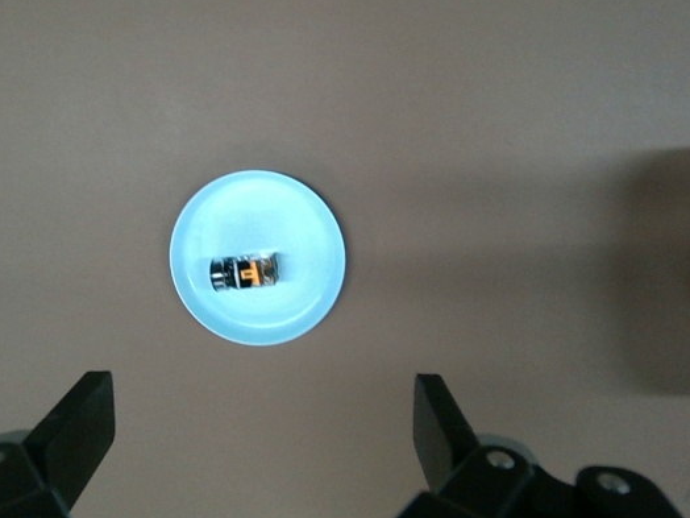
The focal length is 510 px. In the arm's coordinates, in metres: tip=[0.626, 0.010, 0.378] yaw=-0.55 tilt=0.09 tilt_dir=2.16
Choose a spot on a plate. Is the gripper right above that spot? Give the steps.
Plate: at (306, 226)
Where the gripper would land: (315, 248)
Offset right in the picture ≈ -0.009 m
Offset up in the picture ≈ 0.024 m
Picture right, in the arm's axes = (cos(yaw), sin(yaw)) = (cos(-0.55), sin(-0.55)) = (0.853, -0.523)
Picture up, in the arm's axes = (-sin(yaw), cos(yaw)) = (0.523, 0.853)
Move = offset right · picture right + offset up · picture up = -0.009 · (0.853, -0.523) + 0.024 · (0.523, 0.853) = (0.005, 0.025) m
New position = tip + move = (0.626, 0.010) + (0.005, 0.025) = (0.631, 0.035) m
Length of the move = √(0.005² + 0.025²) = 0.025 m
Lined up (within 0.02 m)? 0.025 ≥ 0.02, so no
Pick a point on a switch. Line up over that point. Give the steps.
Switch: at (245, 273)
Where the gripper would land: (315, 248)
Offset right in the picture ≈ -0.070 m
Offset up in the picture ≈ -0.020 m
Picture right, in the arm's axes = (cos(yaw), sin(yaw)) = (cos(-0.55), sin(-0.55)) = (0.853, -0.523)
Picture up, in the arm's axes = (-sin(yaw), cos(yaw)) = (0.523, 0.853)
Move = offset right · picture right + offset up · picture up = -0.070 · (0.853, -0.523) + (-0.020) · (0.523, 0.853) = (-0.070, 0.020) m
New position = tip + move = (0.626, 0.010) + (-0.070, 0.020) = (0.556, 0.030) m
Length of the move = √((-0.070)² + 0.020²) = 0.073 m
Lined up already (within 0.02 m)? 0.073 ≥ 0.02, so no
